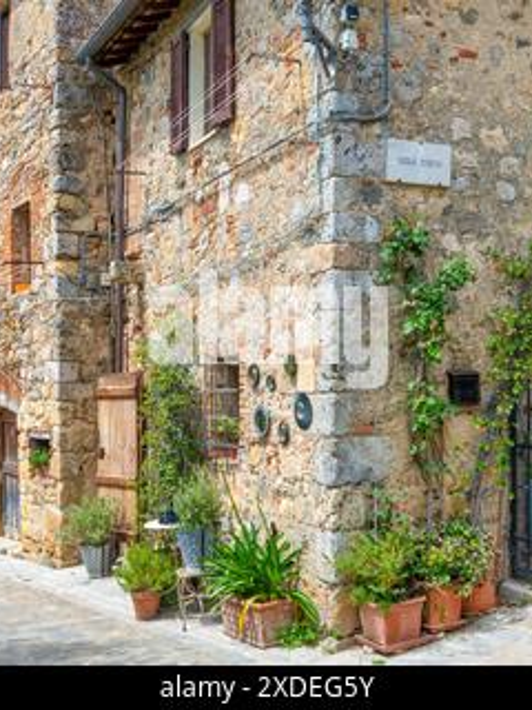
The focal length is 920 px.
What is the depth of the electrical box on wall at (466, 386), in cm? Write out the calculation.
Edge pixels: (463, 371), (463, 406)
True span ≈ 24.9 cm
Span in the image = 406 − 371 = 35 px
Depth = focal length × true span / span in the image = 920 × 24.9 / 35 = 654.5 cm
